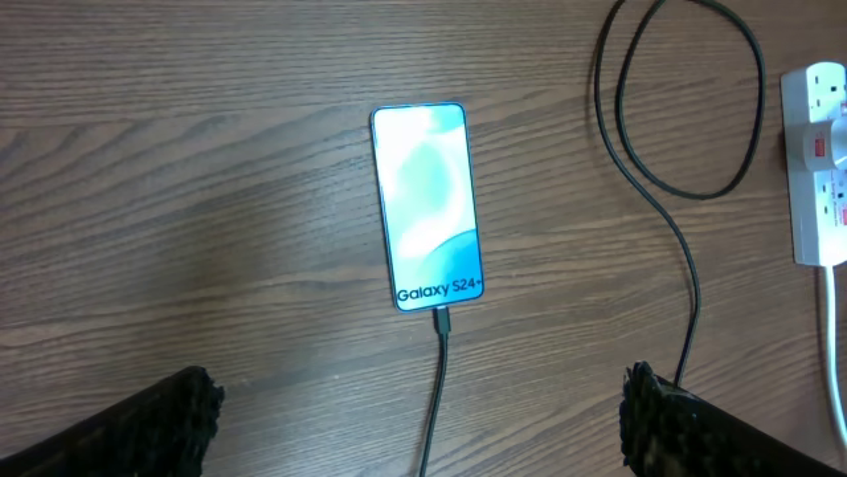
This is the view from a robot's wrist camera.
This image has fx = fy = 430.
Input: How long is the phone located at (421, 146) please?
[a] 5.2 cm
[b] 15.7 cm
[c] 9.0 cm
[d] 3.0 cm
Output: b
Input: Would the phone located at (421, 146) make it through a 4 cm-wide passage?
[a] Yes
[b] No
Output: b
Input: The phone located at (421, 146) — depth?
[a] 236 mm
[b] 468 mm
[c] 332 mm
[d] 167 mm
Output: c
